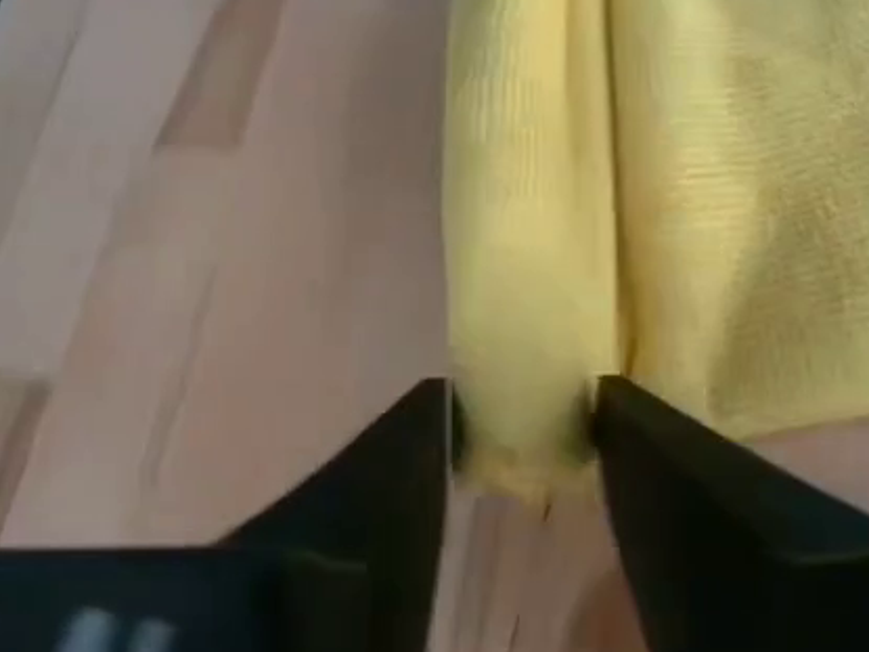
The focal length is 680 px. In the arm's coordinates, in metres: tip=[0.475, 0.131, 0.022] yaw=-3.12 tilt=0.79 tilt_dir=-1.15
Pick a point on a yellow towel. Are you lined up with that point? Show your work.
Yellow towel: pixel (784, 162)
Going straight down, the gripper lands at: (528, 404)
Gap right in the picture ~ 0.044 m
Gap up in the picture ~ 0.043 m
Picture right, in the arm's axes = (cos(yaw), sin(yaw)) = (cos(-3.12), sin(-3.12)) = (-1.000, -0.022)
Picture up, in the arm's axes = (-sin(yaw), cos(yaw)) = (0.022, -1.000)
Move = gap right * picture right + gap up * picture up = 0.044 * (-1.000, -0.022) + 0.043 * (0.022, -1.000) = (-0.043, -0.044) m
Target = tip + move = (0.475, 0.131) + (-0.043, -0.044) = (0.432, 0.087) m
Length of the move = sqrt((-0.043)**2 + (-0.044)**2) = 0.062 m
Lined up (within 0.02 m)? 0.062 >= 0.02, so no
